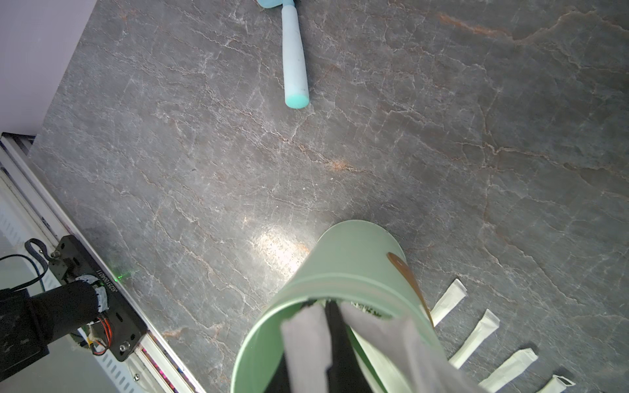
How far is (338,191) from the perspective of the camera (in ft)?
0.806

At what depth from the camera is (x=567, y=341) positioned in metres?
0.203

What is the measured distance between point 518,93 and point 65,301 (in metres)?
0.570

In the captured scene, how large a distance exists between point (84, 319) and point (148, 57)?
0.352 metres

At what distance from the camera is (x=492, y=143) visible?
209 mm

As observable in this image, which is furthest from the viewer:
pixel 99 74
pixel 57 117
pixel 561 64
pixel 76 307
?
pixel 57 117

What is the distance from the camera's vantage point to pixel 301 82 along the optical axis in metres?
0.224

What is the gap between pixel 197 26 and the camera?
27.8 centimetres

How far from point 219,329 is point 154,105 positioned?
0.296 m

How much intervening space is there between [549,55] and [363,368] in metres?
0.280

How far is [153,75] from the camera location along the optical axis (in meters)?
0.299

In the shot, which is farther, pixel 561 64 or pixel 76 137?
pixel 76 137

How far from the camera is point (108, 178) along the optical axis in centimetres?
32.9

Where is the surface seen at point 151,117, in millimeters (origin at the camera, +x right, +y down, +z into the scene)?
(-227, -94, 303)

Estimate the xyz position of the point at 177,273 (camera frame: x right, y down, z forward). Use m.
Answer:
(-0.193, 0.107, 0.307)

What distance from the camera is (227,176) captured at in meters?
0.279

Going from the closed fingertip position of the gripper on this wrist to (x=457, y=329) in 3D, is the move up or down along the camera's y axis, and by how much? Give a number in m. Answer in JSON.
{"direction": "down", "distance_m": 0.081}

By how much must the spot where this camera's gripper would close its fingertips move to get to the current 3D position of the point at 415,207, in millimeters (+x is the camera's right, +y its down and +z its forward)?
(102, -34, 132)

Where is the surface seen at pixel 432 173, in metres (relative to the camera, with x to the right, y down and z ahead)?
(0.118, -0.016, 0.222)

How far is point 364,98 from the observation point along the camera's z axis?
23.4 centimetres

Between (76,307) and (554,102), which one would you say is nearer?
(554,102)

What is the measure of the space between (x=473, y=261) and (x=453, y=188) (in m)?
0.070

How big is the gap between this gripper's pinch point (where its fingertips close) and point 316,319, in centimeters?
1.5

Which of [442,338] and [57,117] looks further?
[57,117]

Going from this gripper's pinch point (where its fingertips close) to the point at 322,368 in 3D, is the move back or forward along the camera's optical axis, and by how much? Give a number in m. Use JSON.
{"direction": "back", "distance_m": 0.028}

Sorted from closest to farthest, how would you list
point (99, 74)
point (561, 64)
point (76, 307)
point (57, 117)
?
point (561, 64)
point (76, 307)
point (99, 74)
point (57, 117)

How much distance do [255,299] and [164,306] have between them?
0.148 meters
